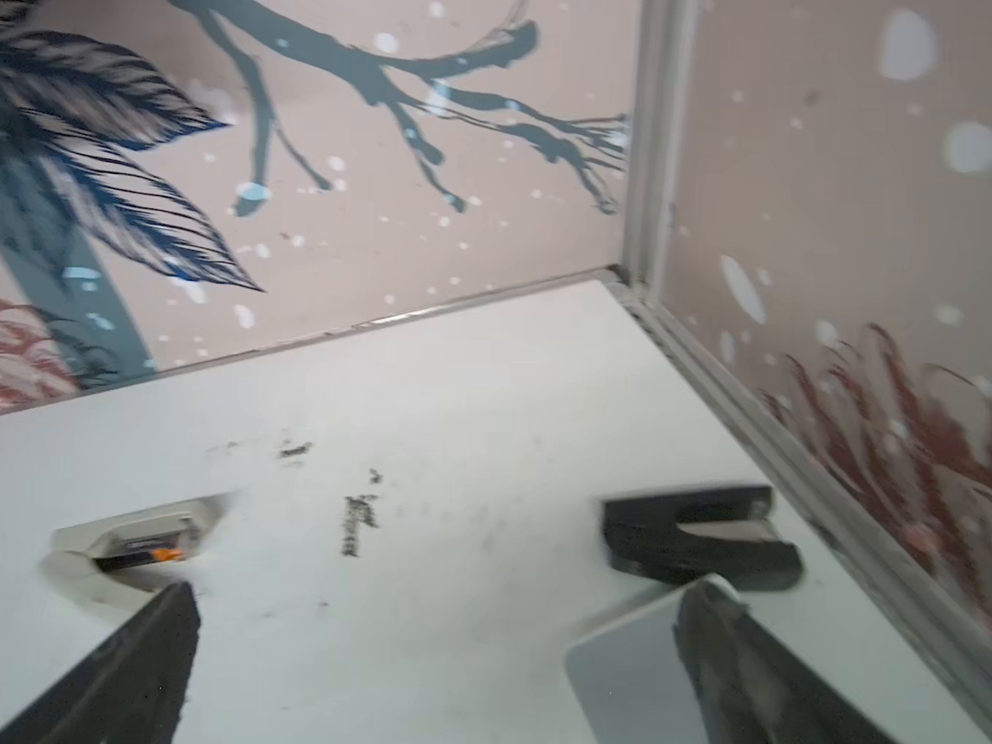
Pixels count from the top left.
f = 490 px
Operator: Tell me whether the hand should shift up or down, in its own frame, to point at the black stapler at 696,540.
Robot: down
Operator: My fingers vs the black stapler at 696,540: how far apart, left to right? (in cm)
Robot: 14.8 cm right
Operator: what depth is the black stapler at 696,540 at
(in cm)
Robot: 28.1 cm
